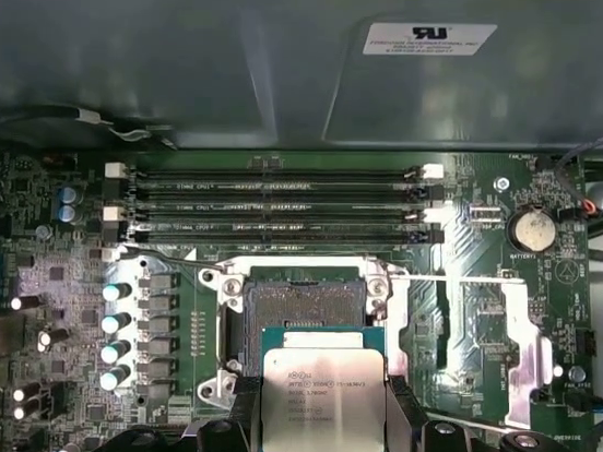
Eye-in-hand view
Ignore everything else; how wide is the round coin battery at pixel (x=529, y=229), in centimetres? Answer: roughly 2 centimetres
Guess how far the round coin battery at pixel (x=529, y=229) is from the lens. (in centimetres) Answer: It's roughly 21 centimetres from the lens.
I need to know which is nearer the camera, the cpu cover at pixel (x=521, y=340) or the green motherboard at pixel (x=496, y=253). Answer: It's the cpu cover.
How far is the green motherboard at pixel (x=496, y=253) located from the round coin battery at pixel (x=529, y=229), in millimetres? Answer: Roughly 19 millimetres.
